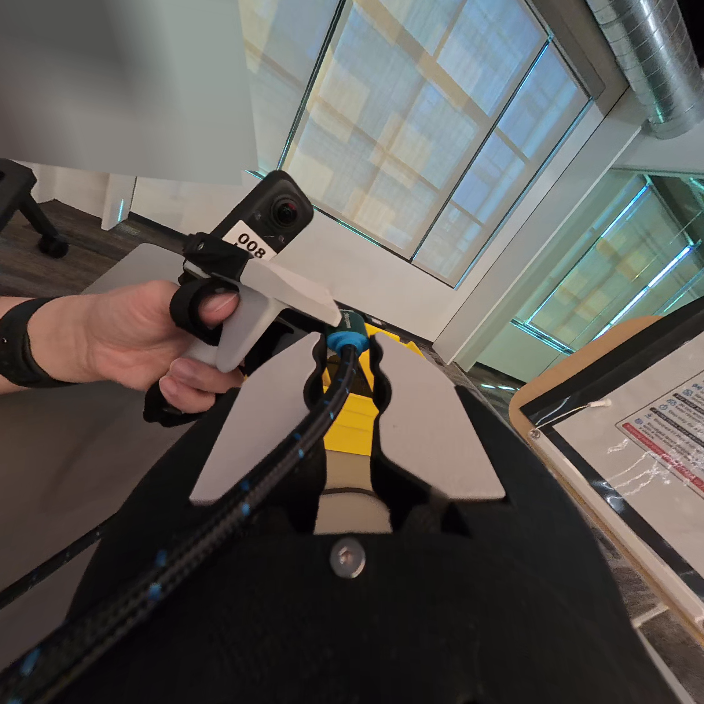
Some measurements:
* **the surface at (x=380, y=222) distance to camera (feet):** 9.5
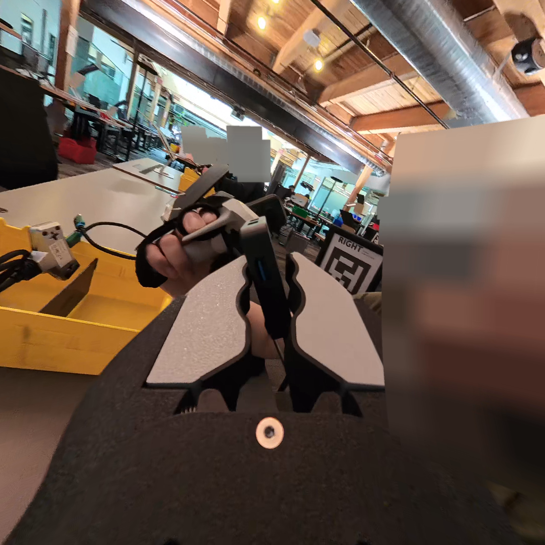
* **the surface at (x=394, y=104) distance to camera (feet):** 15.4
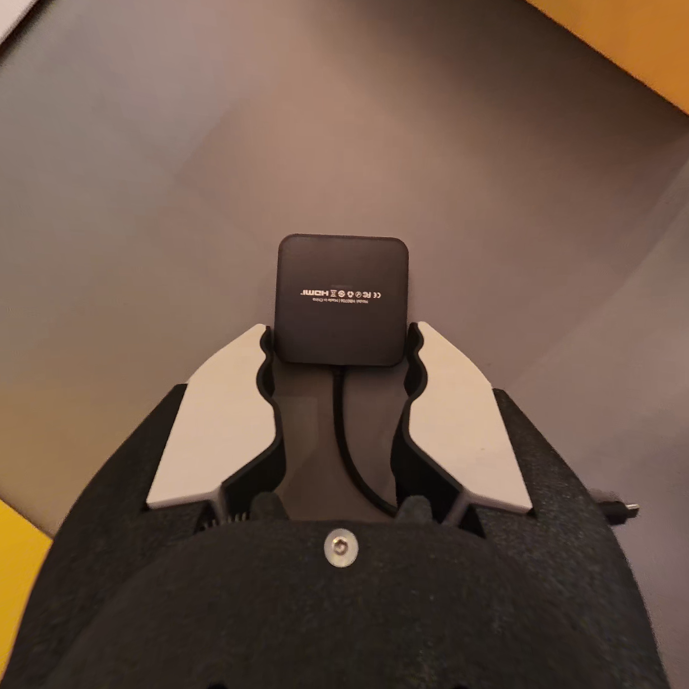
* **the surface at (x=453, y=496) distance to camera (feet):** 0.2
